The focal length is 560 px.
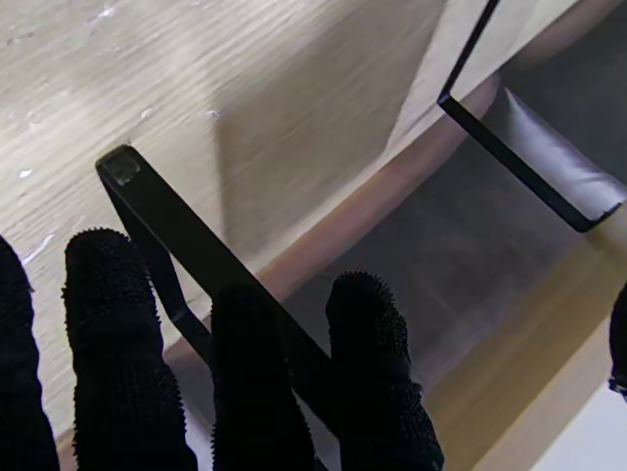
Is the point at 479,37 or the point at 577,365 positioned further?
the point at 479,37

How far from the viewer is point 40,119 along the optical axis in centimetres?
15.1

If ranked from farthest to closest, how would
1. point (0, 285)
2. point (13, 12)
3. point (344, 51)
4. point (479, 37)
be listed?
point (479, 37) → point (344, 51) → point (13, 12) → point (0, 285)

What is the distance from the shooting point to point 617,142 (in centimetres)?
53.1

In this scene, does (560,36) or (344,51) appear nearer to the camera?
(344,51)

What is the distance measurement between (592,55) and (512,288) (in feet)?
0.834

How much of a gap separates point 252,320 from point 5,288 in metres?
0.047

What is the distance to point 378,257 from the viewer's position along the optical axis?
1.542ft

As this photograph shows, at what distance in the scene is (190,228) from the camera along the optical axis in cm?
17.7

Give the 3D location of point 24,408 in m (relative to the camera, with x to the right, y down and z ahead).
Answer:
(-0.044, 0.026, 0.079)

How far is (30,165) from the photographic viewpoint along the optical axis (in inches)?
6.32

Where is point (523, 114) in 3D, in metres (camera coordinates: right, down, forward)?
(0.186, -0.108, 0.536)

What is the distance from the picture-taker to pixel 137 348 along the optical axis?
0.289 ft

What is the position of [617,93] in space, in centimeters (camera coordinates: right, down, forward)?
(27.4, -12.8, 55.2)

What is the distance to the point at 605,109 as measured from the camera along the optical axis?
1.787 feet

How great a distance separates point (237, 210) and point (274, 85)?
3.66 inches

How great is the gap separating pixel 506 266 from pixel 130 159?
0.365 meters

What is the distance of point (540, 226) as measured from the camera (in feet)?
1.613

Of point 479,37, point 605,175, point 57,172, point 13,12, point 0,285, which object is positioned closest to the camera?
point 0,285

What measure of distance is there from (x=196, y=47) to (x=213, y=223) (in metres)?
0.134

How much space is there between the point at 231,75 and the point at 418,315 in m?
0.294

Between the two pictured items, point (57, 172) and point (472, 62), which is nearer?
point (57, 172)

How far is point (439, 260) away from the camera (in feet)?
1.551
